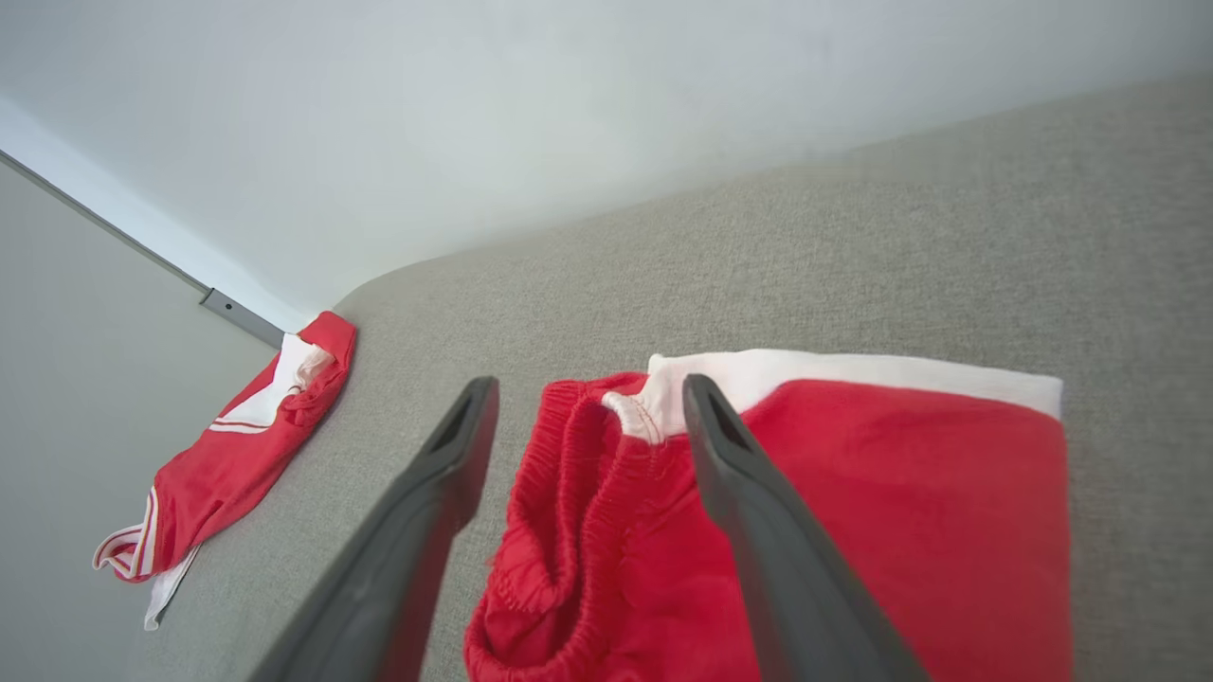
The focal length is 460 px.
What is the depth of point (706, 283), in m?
0.24
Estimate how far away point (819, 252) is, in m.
0.21
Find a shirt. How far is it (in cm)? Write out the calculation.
Position in the image: (238, 445)
Endpoints: (130, 582), (346, 320)
Span in pixels = √((346 − 130)² + (582 − 320)²) = 340 px
Physical span ≈ 29.0 cm
Distance = focal length × physical span / span in pixels = 460 × 29.0 / 340 = 39.2 cm
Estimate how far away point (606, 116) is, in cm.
42.6
